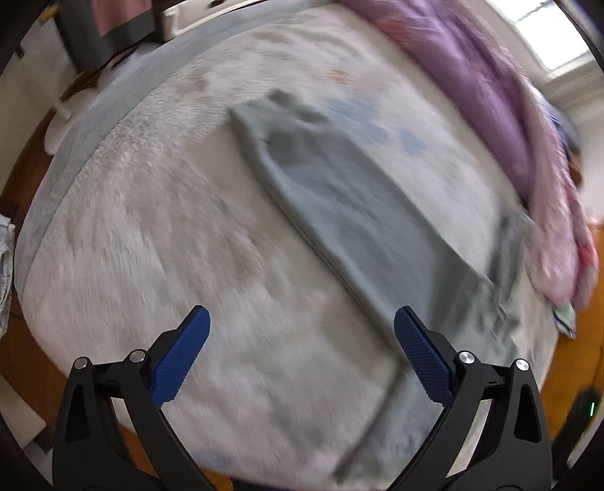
Prompt: Find the depth of pixel <113, 193>. In m, please. Leave out the unit.
Response: 0.186

Prompt: Is the sleeve at <339, 204> in excess of 0.6 m from the lens? Yes or no?
Response: no

Prompt: What depth would a depth sensor at the camera report for pixel <250, 416> (m)? Leave out the unit.
Response: 0.208

Prompt: Would you say pixel <168, 238> is behind pixel <494, 206>, depth-wise, from the camera's view? Yes or no?
Response: no

Prompt: How far away does pixel <391, 60> sit from the point where this was shot (m)? Leave out the unit.
Response: 0.330

Prompt: How far does the sleeve at <339, 204> sit from pixel <391, 60> (m)? Leave out the unit.
Response: 0.358

Prompt: Is pixel <215, 255> in excess of 0.11 m from the lens? Yes or no?
Response: yes

Prompt: What's the straight distance from pixel <494, 206> over to pixel <250, 416> (m)? Leave out the unit.
Response: 0.580

